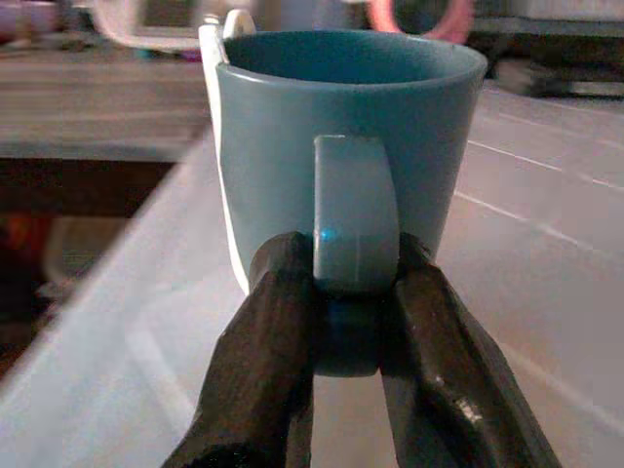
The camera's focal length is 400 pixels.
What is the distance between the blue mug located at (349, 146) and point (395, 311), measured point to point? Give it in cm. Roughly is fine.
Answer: Around 4 centimeters.
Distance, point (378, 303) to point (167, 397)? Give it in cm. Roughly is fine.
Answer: Around 9 centimeters.
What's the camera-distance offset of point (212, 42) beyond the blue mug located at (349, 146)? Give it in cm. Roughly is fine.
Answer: Around 2 centimeters.
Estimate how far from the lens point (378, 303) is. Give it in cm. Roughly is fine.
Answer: Around 8 centimeters.
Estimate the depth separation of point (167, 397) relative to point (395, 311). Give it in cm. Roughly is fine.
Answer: Around 6 centimeters.
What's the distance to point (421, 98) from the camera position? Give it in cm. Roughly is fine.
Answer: Around 9 centimeters.
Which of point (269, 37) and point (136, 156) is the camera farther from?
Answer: Point (136, 156).
